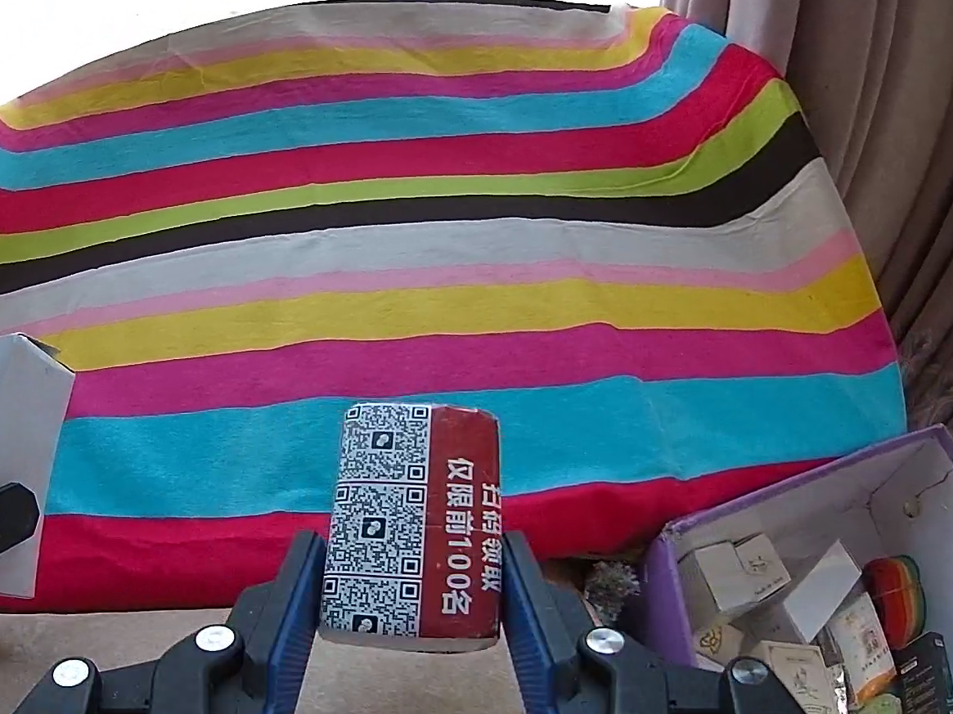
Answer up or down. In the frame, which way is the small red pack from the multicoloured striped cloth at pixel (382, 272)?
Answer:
down
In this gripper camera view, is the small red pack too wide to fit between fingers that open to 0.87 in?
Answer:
yes
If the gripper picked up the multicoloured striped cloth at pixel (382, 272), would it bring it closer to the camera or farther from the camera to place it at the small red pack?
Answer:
closer
